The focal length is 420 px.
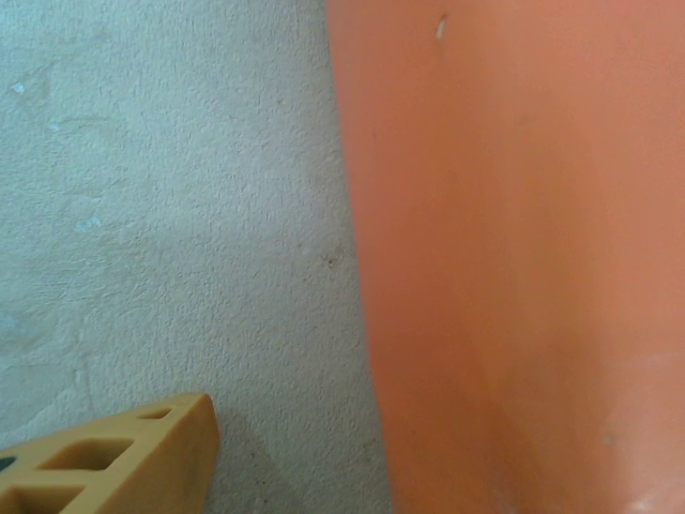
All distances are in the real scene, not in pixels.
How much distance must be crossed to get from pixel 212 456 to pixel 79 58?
99 mm

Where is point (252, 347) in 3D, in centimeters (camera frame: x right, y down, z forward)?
(-2.0, 2.2, 9.9)

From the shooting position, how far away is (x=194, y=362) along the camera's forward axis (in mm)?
97

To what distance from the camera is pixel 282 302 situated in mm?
101

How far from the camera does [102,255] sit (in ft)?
0.315

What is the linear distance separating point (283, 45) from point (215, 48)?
0.056 feet

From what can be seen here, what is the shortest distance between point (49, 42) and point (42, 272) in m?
0.055

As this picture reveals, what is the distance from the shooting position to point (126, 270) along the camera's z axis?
9.6 centimetres

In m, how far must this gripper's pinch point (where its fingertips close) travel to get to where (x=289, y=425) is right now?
0.015

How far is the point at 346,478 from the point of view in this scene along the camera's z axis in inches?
3.91

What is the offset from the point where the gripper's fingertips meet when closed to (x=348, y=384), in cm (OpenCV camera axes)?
(0.2, -0.2, 0.8)

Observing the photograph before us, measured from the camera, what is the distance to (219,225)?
10.1 centimetres

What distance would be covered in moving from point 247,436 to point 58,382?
1.72 inches

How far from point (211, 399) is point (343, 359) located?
1.27 inches

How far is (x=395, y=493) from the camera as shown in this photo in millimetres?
97

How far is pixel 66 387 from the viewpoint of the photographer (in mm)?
92

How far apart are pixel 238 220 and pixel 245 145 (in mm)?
19

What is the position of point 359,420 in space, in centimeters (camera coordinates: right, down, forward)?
(0.5, 4.0, 10.1)

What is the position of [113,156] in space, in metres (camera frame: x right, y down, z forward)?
(-0.053, -0.023, 0.099)

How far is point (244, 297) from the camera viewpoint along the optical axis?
100 millimetres
